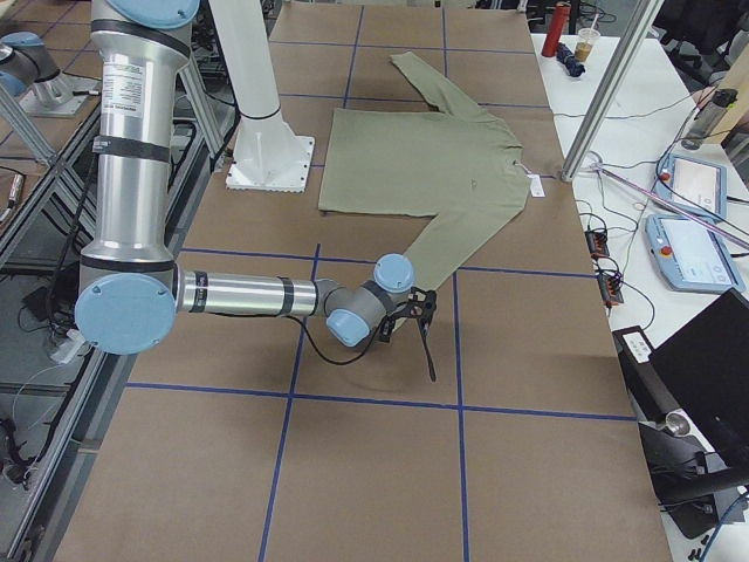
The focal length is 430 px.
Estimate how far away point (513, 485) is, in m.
0.911
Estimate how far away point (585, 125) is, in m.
1.266
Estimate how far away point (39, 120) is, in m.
1.652
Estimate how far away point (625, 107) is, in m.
1.864
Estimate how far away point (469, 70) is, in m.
1.834
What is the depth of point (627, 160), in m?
1.654
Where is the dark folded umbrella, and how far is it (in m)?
(564, 54), 2.036 m
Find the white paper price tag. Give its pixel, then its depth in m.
(536, 187), 1.422 m
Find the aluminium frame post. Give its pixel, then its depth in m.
(643, 19), 1.021 m
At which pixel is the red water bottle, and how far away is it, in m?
(559, 18), 1.936 m
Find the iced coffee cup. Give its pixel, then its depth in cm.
(588, 38), 201.7 cm
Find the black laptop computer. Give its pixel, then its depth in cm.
(707, 360), 85.8 cm
